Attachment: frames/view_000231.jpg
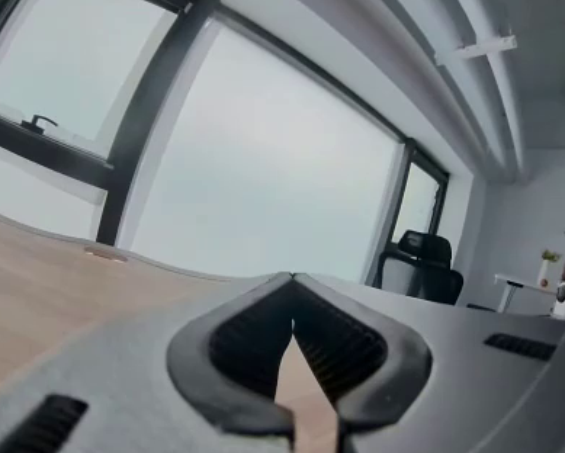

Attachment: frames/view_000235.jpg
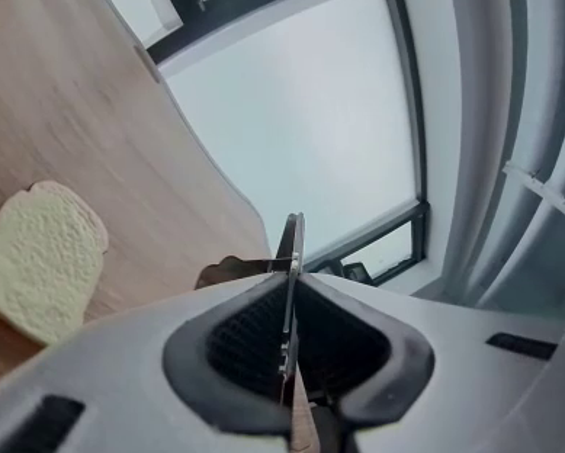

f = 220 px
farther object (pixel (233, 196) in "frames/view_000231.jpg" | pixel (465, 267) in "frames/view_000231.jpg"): pixel (465, 267) in "frames/view_000231.jpg"
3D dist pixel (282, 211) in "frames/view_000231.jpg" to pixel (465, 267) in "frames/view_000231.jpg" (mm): 2676
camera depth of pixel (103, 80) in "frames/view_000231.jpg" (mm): 609
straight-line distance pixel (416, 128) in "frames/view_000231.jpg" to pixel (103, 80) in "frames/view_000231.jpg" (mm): 1868
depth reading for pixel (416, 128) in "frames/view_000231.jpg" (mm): 1320
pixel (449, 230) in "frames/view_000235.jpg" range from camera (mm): 1469
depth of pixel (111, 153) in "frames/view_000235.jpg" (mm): 258
